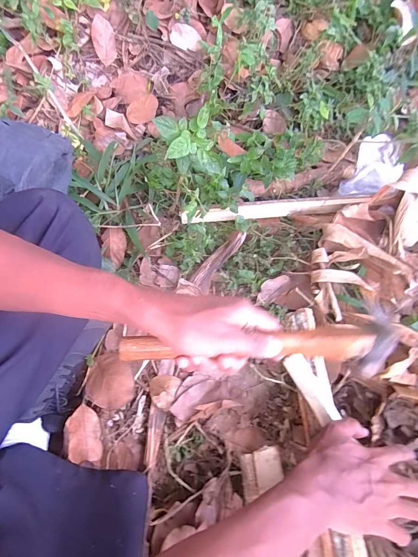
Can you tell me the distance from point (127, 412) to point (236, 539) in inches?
9.94

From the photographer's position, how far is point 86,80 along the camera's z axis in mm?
729

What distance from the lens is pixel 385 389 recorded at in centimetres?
41.7

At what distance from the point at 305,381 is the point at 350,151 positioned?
519 millimetres

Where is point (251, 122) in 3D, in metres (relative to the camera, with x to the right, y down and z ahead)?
(0.101, -0.367, 0.696)

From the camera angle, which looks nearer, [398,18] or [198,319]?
[198,319]

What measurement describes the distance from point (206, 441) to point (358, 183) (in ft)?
1.829

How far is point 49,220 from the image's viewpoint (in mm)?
370

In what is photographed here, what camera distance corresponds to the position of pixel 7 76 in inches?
26.87

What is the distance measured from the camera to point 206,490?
0.361 m

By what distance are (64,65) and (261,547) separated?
947 millimetres

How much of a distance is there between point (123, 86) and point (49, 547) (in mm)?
855

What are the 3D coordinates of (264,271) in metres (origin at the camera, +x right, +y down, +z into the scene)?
(0.103, -0.012, 0.550)

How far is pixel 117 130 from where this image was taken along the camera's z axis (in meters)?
0.669

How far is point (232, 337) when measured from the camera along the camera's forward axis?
0.847ft

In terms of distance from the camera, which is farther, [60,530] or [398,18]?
[398,18]

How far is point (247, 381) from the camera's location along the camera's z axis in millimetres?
455

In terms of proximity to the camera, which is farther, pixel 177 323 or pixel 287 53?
pixel 287 53

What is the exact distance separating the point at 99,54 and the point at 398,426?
3.251 ft

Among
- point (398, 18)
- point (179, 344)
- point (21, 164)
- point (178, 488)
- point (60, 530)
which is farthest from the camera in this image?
point (398, 18)

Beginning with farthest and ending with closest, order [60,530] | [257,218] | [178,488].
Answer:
1. [257,218]
2. [178,488]
3. [60,530]

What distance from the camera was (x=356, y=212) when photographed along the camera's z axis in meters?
0.516

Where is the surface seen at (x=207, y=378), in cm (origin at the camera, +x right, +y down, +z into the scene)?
(-0.2, 15.5, 45.9)
